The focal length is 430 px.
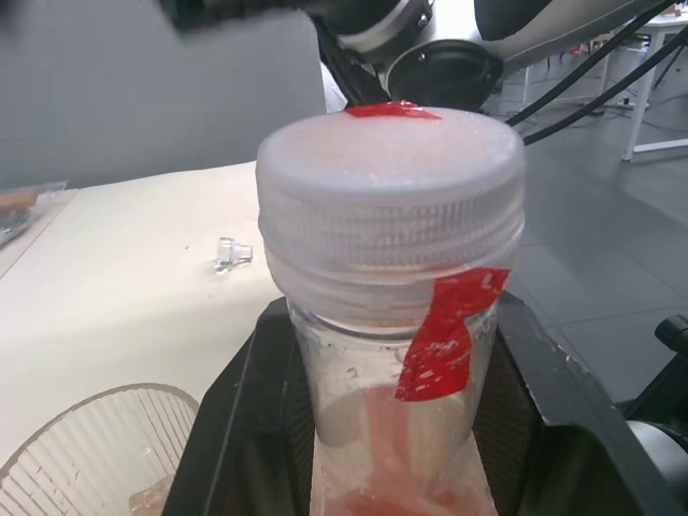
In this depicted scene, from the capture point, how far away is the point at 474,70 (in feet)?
0.806

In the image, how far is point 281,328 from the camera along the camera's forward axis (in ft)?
0.227

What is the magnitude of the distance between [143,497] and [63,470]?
1.26 inches

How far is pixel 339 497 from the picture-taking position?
0.079m

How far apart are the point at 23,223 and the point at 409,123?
57.4 cm

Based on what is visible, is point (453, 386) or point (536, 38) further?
point (536, 38)

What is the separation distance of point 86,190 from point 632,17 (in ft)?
2.162

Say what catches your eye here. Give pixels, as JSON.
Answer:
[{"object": "ribbed glass", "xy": [85, 452]}]

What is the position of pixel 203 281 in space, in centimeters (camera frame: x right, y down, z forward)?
(-12.8, 2.3, 38.5)

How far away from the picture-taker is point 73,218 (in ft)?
1.750

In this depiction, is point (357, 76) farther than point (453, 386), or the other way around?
point (357, 76)

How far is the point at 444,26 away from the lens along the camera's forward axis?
23.7 cm

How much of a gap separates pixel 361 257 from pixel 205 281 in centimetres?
35.7

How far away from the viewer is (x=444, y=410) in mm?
64

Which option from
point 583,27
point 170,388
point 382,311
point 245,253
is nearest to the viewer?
point 382,311

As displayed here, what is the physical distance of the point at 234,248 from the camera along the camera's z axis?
0.418 metres

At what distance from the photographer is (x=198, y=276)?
15.38 inches

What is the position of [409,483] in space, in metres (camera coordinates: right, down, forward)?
(0.011, 0.038, 0.071)
